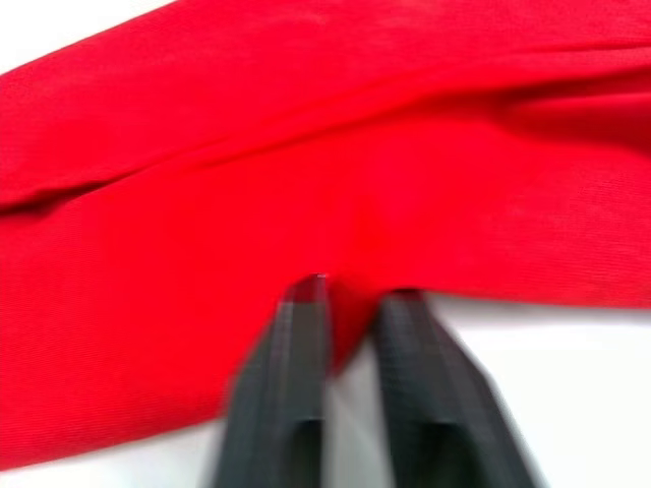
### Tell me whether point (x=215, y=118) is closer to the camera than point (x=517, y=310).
no

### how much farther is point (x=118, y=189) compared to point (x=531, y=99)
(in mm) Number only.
26

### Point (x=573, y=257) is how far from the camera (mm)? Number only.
85

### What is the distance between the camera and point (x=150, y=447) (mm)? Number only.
95

